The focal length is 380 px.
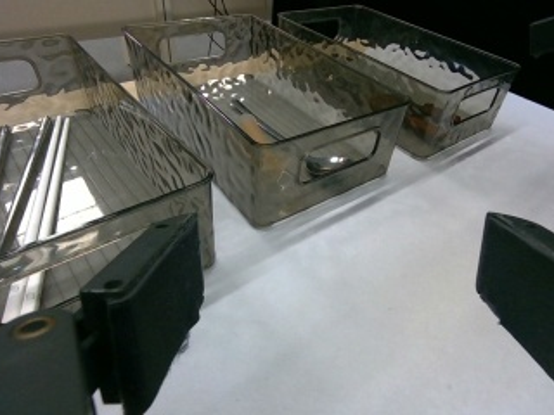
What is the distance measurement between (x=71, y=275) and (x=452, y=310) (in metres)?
0.250

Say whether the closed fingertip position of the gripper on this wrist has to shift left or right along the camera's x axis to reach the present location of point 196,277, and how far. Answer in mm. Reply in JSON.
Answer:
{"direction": "left", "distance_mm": 39}

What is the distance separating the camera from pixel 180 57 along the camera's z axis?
1.461ft

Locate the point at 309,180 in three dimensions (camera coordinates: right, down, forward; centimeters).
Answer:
(2.5, -2.1, 28.9)

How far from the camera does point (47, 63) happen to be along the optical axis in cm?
36.5

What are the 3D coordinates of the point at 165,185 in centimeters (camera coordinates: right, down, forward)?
(-8.4, -1.7, 29.6)

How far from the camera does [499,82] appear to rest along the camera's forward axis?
38.1cm

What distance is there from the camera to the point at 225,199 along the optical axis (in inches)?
12.47

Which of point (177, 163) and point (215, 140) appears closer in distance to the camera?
point (177, 163)

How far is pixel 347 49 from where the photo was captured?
0.399 meters

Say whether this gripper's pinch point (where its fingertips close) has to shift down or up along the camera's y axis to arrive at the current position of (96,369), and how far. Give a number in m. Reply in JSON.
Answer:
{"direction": "down", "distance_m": 0.019}

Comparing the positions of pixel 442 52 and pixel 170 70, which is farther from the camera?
pixel 442 52

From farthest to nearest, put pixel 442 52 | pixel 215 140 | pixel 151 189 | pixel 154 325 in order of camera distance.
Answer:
pixel 442 52 > pixel 151 189 > pixel 215 140 > pixel 154 325

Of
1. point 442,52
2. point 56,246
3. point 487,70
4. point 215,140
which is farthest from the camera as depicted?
point 442,52

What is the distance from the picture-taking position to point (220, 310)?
237 millimetres

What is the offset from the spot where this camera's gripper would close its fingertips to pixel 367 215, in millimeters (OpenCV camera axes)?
(57, -1, 199)

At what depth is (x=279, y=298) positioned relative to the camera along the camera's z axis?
246 millimetres

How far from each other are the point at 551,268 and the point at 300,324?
17.7 cm

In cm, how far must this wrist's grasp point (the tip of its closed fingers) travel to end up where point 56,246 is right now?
13.7

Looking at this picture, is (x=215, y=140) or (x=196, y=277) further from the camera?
(x=215, y=140)

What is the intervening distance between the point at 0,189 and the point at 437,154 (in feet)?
1.299

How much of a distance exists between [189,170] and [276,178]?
60mm

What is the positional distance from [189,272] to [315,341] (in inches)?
6.23

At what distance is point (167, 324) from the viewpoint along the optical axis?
0.076 m

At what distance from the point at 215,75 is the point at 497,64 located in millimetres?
339

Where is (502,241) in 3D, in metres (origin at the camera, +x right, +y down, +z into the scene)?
(0.053, 0.008, 0.083)

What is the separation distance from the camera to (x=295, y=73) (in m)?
0.425
